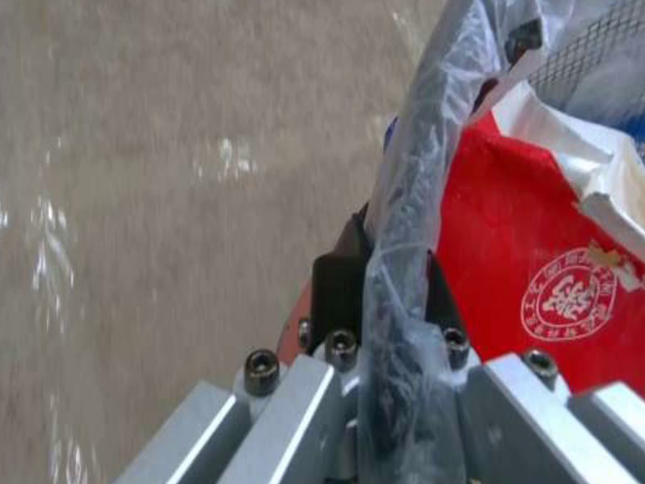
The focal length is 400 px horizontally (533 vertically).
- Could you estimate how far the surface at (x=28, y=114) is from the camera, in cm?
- approximately 42.8 centimeters
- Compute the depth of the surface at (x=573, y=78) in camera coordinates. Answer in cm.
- approximately 15.4 centimeters
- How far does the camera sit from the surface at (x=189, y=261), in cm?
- approximately 42.2 centimeters
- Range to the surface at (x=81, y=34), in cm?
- approximately 48.4 centimeters
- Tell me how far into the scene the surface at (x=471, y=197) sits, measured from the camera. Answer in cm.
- approximately 14.3 centimeters
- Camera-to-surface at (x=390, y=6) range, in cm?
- approximately 70.6 centimeters
